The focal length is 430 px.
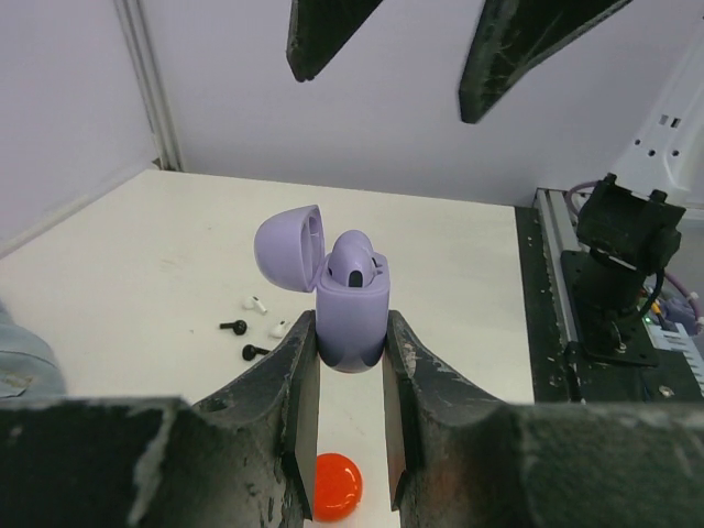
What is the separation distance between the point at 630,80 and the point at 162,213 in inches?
29.81

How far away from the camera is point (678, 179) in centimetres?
38.4

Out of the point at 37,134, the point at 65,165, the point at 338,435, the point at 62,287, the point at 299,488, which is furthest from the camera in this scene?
the point at 65,165

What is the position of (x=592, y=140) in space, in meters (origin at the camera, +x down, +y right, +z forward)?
(-0.202, 0.383, 0.697)

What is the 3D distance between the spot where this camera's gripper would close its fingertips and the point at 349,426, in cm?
25.9

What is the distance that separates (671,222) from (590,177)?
35.7 centimetres

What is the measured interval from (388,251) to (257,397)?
1.742ft

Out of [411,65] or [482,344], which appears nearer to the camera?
[482,344]

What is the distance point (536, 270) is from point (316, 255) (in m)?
0.506

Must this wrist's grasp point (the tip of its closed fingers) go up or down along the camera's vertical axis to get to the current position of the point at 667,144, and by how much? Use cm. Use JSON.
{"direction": "up", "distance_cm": 12.6}

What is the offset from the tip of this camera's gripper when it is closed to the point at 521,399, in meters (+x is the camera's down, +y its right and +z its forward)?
(0.108, 0.154, 0.249)

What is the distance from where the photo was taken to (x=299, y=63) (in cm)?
15.8

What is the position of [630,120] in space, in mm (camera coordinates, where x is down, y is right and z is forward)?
(-225, 428, 668)

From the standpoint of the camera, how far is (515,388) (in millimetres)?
409

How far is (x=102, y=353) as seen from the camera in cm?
44.6

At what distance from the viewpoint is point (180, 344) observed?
456mm

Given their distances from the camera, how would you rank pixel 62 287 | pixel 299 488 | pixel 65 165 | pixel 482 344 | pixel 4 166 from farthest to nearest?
pixel 65 165 > pixel 4 166 > pixel 62 287 > pixel 482 344 > pixel 299 488

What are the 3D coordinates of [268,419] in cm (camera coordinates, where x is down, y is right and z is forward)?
(2.3, -1.3, 6.4)

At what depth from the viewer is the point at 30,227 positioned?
2.083ft

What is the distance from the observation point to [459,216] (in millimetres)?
687

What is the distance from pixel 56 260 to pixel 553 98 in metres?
0.776

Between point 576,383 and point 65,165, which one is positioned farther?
point 65,165

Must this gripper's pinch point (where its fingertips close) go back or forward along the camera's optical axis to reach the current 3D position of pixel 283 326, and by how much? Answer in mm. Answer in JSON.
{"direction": "forward", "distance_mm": 321}

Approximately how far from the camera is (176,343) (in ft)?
1.501

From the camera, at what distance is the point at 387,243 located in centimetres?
62.1

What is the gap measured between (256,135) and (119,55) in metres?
0.268

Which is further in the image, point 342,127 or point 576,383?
point 342,127
